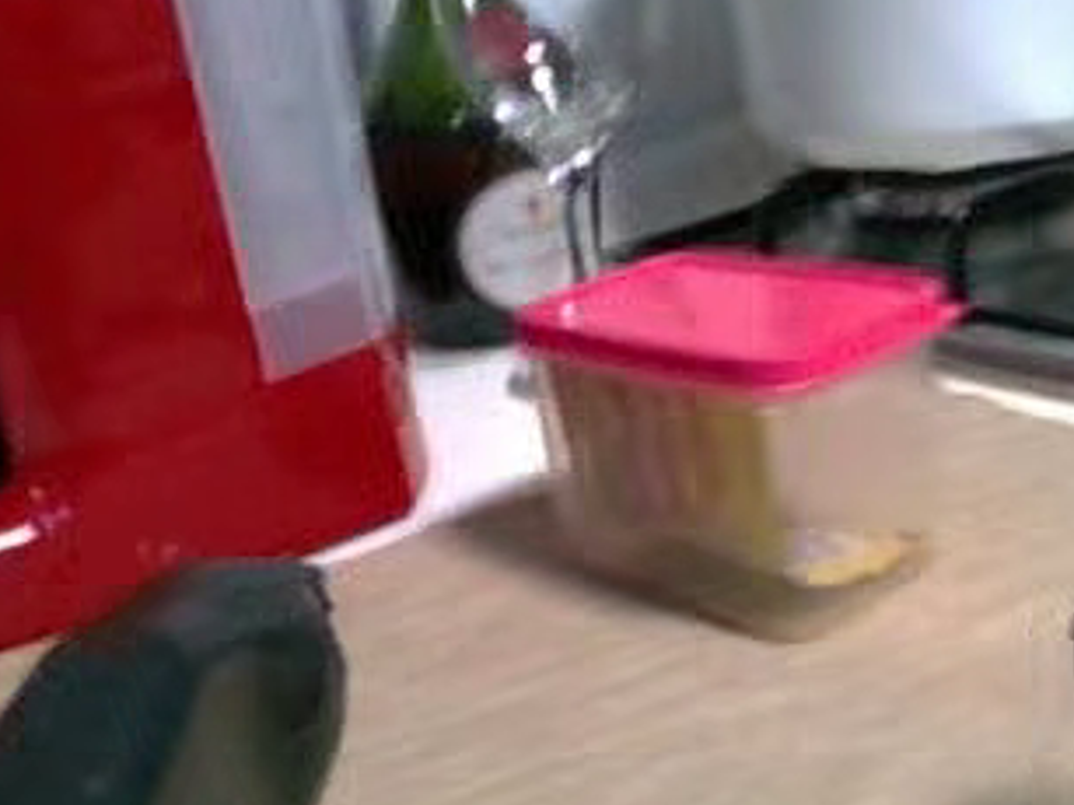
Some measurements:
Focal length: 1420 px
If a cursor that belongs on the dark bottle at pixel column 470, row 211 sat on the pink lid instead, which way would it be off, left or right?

Right

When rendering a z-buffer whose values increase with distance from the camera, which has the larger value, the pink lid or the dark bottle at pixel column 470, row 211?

The dark bottle

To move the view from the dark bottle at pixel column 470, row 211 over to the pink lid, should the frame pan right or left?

Right

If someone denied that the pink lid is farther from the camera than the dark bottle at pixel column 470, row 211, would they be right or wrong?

Right

